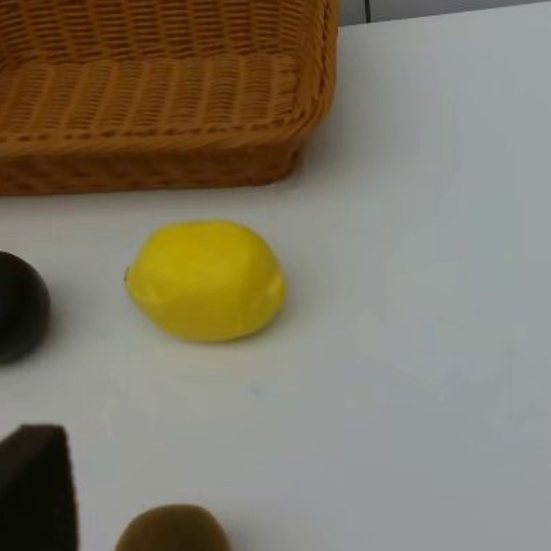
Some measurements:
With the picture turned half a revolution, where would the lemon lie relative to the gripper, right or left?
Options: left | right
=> right
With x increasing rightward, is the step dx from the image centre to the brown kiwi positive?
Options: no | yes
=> no
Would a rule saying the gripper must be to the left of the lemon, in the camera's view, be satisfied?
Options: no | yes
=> no
